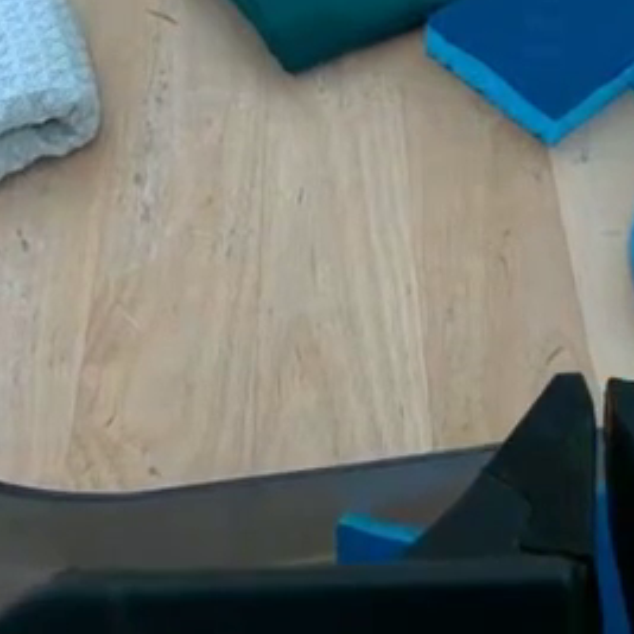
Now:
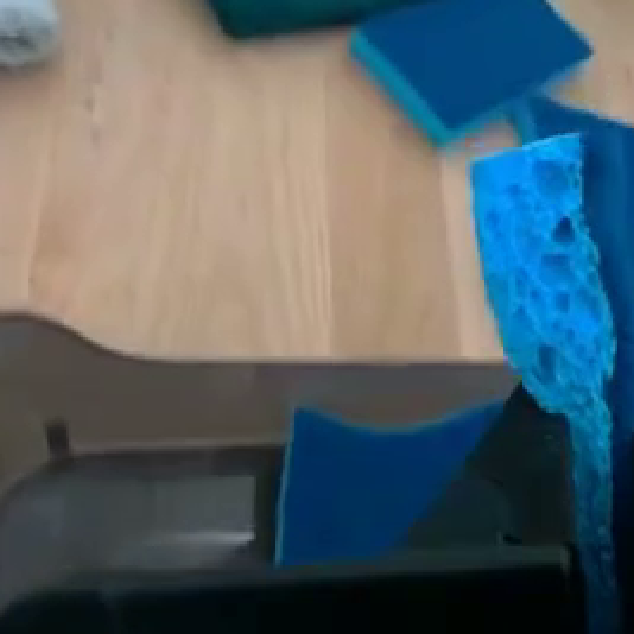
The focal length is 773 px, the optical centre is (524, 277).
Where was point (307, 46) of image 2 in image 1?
[378, 60]
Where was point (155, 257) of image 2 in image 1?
[213, 340]
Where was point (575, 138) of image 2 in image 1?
moved
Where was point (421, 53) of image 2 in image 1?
[508, 35]
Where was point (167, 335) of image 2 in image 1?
[229, 434]
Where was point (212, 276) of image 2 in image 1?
[279, 353]
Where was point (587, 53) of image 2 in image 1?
out of view
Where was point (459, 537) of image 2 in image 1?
on the gripper
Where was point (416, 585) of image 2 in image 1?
on the gripper
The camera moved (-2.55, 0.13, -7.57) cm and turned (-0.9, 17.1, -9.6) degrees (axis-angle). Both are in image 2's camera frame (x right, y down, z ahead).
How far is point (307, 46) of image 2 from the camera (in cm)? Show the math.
In image 1: (378, 60)
Lens distortion: small
Without the rotation = (378, 60) rotated by (0.9, -17.1, 9.6) degrees = (162, -21)
Parallax in x = 162 - 307 = -145 px
Pixels from centre = 162 - 524 = -362 px
Depth = (focal length × move right - pixels from centre × move ahead) / parallax = (773 × (-2.55) - (-362) × (-7.57)) / (-145) = (-1971.15 - 2740.34) / (-145) = -4711.49 / (-145) = 32.5 cm
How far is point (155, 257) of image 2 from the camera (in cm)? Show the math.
In image 1: (213, 340)
Lens distortion: small
Without the rotation = (213, 340) rotated by (0.9, -17.1, 9.6) degrees = (-108, 254)
Parallax in x = -108 - 155 = -263 px
Pixels from centre = -108 - 524 = -632 px
Depth = (focal length × move right - pixels from centre × move ahead) / parallax = (773 × (-2.55) - (-632) × (-7.57)) / (-263) = (-1971.15 - 4784.24) / (-263) = -6755.39 / (-263) = 25.7 cm
